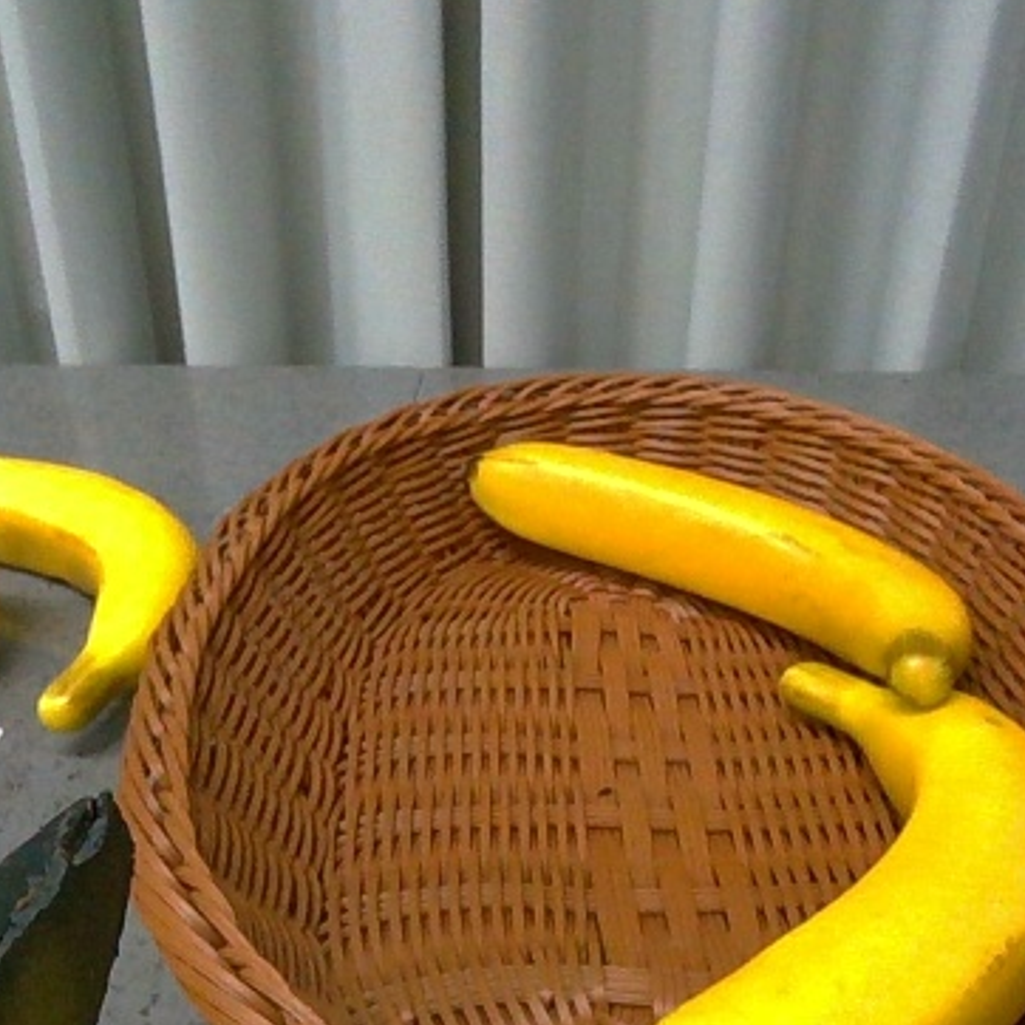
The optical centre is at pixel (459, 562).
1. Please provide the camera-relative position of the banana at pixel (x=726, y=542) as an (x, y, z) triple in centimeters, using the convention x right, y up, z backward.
8.8, 0.7, -37.3
